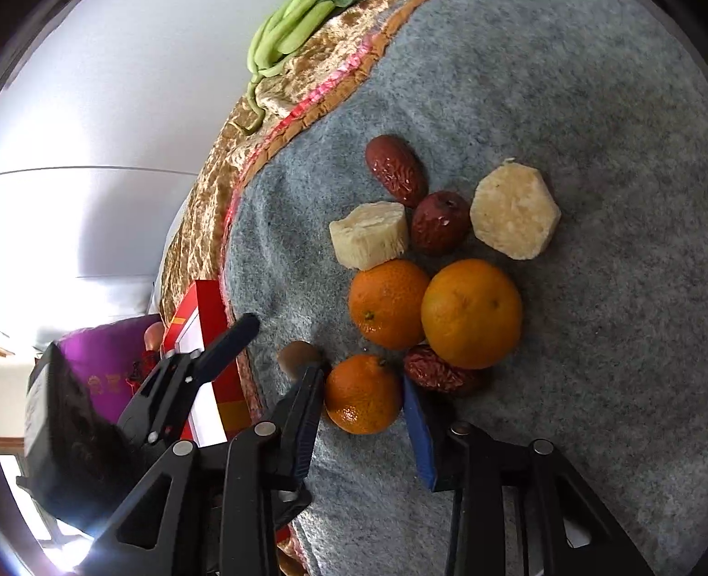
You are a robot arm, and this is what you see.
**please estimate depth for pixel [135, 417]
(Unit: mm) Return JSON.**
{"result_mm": 117}

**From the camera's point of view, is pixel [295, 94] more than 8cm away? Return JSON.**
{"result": true}

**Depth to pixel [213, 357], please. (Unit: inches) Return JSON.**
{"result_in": 6.1}

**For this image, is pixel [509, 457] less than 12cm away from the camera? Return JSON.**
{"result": true}

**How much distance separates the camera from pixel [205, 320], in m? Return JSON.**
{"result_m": 0.224}

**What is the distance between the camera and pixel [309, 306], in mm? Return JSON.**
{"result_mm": 156}

